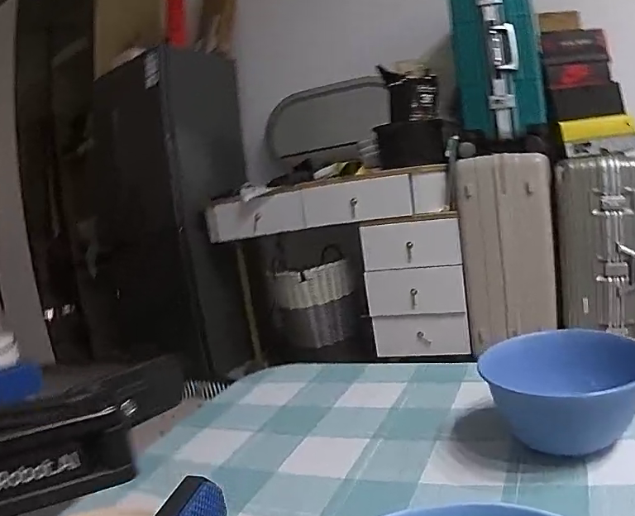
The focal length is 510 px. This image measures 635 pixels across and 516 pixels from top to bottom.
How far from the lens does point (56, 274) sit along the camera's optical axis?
2.574 meters

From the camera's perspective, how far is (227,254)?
7.315 feet

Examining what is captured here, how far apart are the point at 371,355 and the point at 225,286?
2.366ft

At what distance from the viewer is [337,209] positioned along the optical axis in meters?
1.751

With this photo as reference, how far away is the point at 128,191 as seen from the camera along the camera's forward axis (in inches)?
84.24

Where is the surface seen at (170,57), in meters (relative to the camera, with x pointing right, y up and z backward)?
(-0.640, 0.841, -1.953)

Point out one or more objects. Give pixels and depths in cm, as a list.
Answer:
- table (342,431): 53.8 cm

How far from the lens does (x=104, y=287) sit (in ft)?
7.774

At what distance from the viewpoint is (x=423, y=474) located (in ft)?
1.378

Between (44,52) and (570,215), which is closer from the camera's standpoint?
(570,215)

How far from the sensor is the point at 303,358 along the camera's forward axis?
6.279ft

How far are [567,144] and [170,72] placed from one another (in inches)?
60.57

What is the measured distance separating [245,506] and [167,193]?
5.758ft

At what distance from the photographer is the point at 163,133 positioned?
6.466 ft

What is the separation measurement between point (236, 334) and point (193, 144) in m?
0.842

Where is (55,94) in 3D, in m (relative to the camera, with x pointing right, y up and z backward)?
(-1.428, 0.904, -2.366)

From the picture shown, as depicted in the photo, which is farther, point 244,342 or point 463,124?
point 244,342

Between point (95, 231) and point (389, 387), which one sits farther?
point (95, 231)
